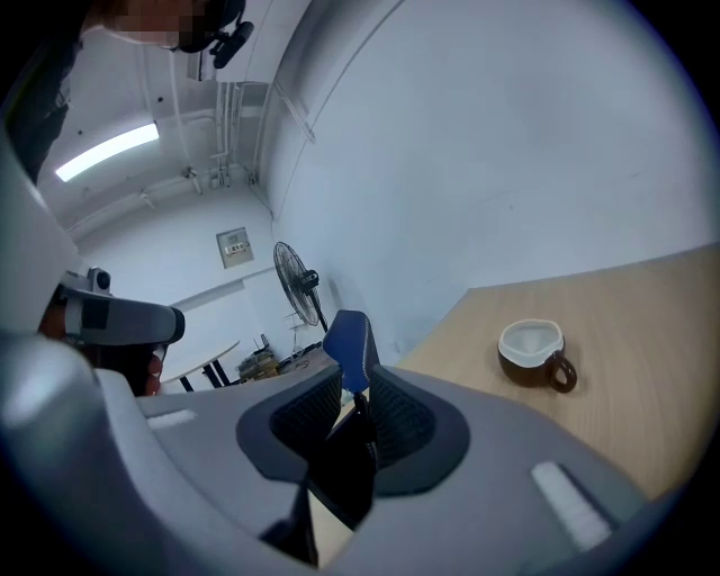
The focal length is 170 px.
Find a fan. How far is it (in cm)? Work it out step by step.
Location: (298, 280)
Edge pixels: (285, 243), (317, 323)
Span in pixels = √((317 - 285)² + (323 - 243)²) = 86 px
Physical span ≈ 82.1 cm
Depth = focal length · physical span / span in pixels = 170 · 82.1 / 86 = 162.3 cm
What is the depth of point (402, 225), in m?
0.80
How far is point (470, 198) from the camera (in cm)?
51.2
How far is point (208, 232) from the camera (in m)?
2.13
